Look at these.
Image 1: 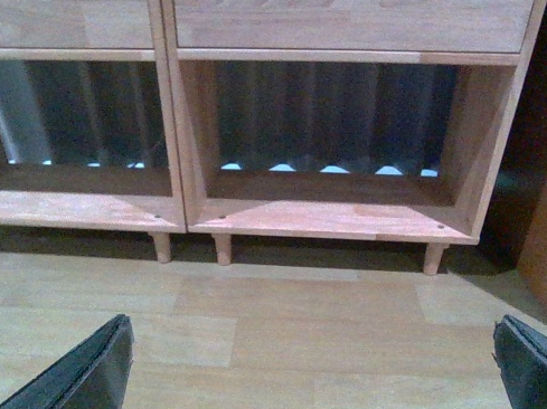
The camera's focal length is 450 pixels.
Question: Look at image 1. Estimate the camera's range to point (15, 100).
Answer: Depth: 107.9 centimeters.

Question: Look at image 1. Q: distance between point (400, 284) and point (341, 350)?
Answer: Close to 24.0 centimeters.

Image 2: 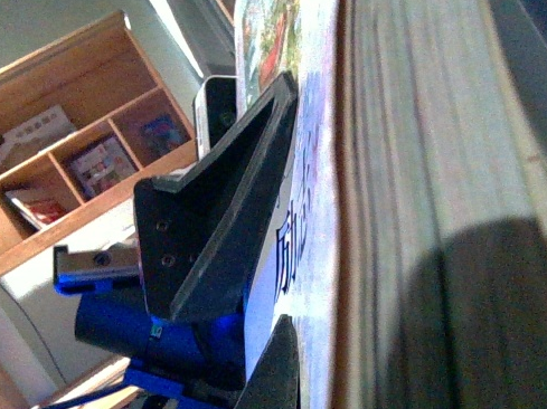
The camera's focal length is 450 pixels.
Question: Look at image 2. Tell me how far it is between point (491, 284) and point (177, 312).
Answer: Roughly 11.6 centimeters.

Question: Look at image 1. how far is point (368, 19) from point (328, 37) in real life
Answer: Close to 6.5 centimeters.

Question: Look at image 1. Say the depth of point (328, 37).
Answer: Point (328, 37) sits about 71.3 centimeters away.

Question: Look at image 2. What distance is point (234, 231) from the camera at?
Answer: Around 14.1 centimeters.

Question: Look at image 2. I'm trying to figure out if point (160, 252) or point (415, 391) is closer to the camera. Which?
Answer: Point (415, 391) sits closer.

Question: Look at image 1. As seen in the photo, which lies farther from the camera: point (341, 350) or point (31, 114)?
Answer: It would be point (31, 114).

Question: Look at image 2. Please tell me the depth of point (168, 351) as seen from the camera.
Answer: 21.7 centimeters or so.

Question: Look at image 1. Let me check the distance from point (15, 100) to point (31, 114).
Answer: Roughly 4.7 centimeters in a straight line.

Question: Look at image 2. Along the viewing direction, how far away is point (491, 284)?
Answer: About 6.5 centimeters from the camera.

